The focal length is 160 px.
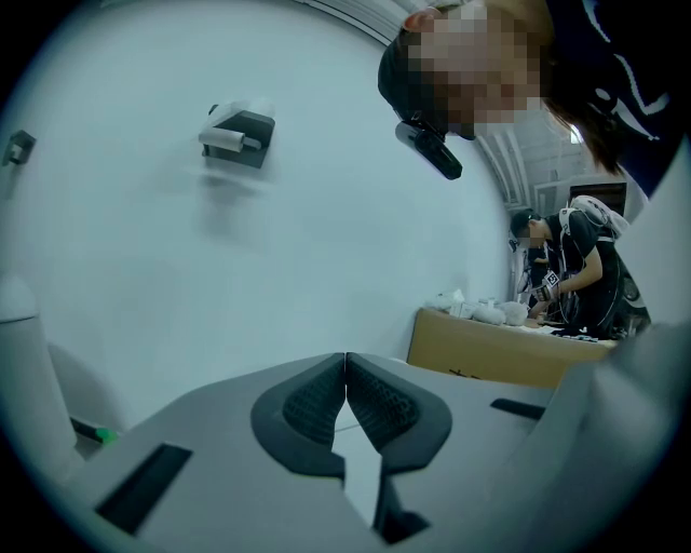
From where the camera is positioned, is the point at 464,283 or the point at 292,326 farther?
the point at 464,283

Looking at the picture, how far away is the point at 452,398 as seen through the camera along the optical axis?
0.05 m

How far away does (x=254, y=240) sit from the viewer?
0.40 meters

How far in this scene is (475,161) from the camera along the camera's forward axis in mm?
1130

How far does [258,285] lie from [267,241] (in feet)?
0.41

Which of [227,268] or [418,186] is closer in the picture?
[227,268]

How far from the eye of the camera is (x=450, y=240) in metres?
0.85

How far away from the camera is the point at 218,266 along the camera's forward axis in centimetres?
36.1

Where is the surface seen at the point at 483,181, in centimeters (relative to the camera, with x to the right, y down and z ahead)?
(136.6, -93.5, 120.8)

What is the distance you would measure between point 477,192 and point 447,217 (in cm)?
73.8

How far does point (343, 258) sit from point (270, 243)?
23.2cm

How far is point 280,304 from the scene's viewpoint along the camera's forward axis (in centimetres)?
44.5

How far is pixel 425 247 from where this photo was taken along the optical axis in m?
0.73

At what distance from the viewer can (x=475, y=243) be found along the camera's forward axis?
3.464 feet

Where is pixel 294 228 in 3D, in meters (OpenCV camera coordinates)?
(-0.150, -0.136, 0.449)

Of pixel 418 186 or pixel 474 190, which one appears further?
pixel 474 190

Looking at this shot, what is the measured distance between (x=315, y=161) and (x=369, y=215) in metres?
0.26

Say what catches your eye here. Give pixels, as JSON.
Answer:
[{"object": "wall fitting", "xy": [239, 136]}]
